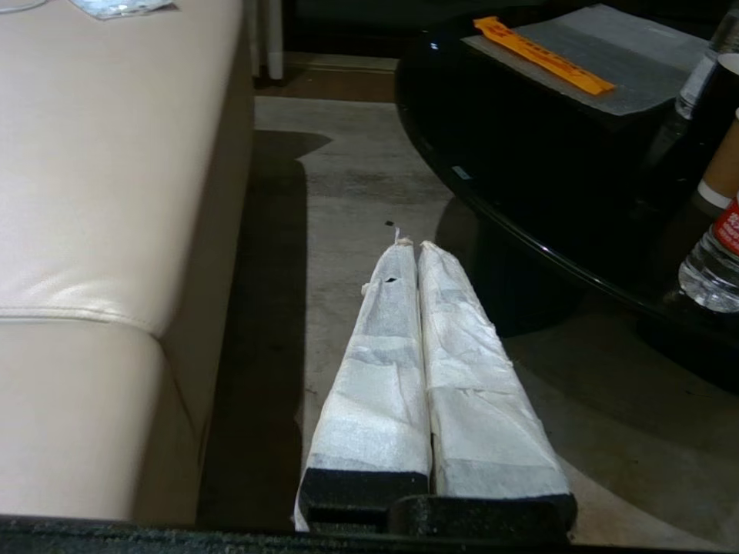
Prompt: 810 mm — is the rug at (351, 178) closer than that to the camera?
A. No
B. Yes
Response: A. No

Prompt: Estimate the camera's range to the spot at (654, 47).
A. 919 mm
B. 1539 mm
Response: A. 919 mm

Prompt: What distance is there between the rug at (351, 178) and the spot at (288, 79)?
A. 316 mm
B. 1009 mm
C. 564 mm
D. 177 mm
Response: C. 564 mm

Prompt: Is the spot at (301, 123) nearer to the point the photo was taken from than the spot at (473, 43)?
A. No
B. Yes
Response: A. No

